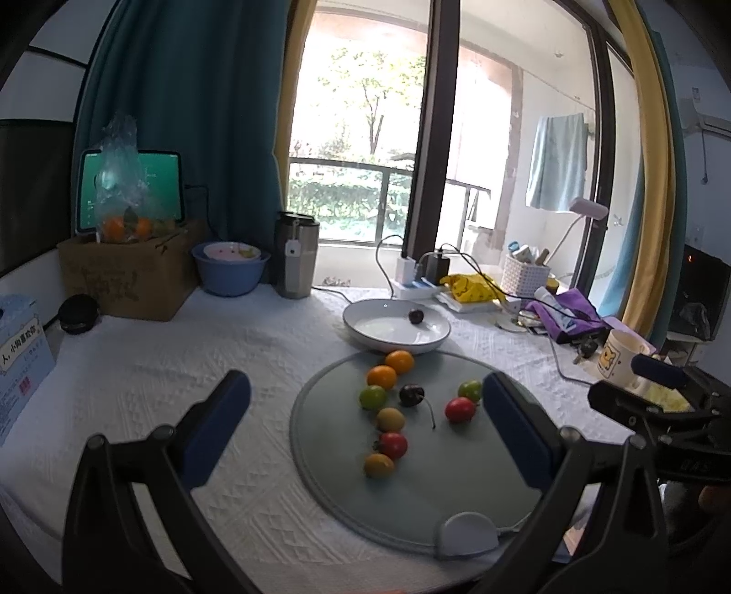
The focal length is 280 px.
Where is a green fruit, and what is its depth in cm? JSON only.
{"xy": [374, 396], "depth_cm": 28.7}
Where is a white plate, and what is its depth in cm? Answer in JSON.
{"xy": [222, 250], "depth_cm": 54.6}
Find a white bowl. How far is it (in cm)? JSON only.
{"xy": [379, 324], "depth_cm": 48.3}
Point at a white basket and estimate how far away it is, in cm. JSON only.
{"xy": [521, 279], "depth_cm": 59.6}
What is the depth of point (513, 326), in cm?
53.0
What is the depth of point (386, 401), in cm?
31.0
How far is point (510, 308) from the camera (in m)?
0.589
